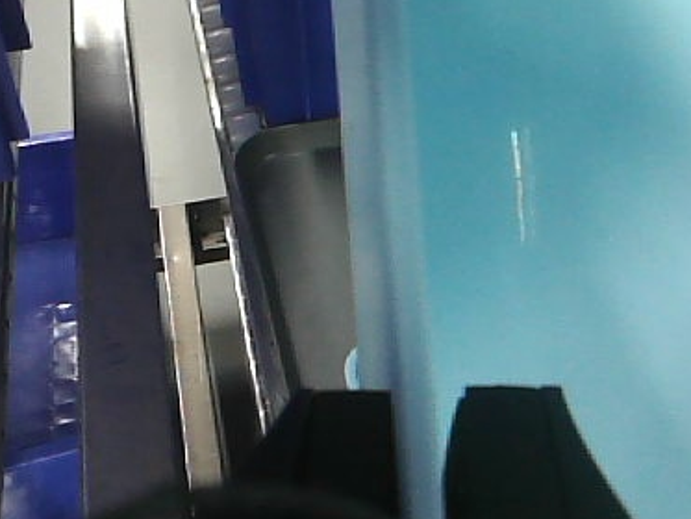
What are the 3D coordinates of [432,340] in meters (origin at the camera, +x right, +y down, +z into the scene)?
(0.020, 0.019, 0.216)

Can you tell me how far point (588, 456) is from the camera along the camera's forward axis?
0.324 feet

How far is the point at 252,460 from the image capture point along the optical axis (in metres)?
0.104

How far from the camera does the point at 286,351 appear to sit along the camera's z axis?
48.8 cm

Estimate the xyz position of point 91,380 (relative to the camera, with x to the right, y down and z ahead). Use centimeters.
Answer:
(-12.3, 5.8, 46.4)

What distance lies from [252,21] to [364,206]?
1.408 ft

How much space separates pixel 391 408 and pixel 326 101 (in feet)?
1.729

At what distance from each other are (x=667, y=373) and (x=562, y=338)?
26 millimetres

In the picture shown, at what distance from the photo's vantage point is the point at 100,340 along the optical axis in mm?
483

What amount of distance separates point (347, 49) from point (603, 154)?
0.082 metres

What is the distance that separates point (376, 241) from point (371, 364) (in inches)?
0.80

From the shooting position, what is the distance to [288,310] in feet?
1.663

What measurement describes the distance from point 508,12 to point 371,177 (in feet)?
0.330

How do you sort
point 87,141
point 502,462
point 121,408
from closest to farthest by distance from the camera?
point 502,462, point 121,408, point 87,141

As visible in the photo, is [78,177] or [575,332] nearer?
[575,332]

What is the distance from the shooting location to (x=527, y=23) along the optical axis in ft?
0.729

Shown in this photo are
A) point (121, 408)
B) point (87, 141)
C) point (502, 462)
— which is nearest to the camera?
point (502, 462)

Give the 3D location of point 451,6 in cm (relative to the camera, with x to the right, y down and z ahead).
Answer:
(2.7, -6.4, 22.8)

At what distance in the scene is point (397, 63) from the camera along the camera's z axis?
13.7 cm

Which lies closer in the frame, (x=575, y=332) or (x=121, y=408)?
(x=575, y=332)

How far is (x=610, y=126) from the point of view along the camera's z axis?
21.4cm

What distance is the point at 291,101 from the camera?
61.7 centimetres

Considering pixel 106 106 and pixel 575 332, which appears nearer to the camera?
pixel 575 332
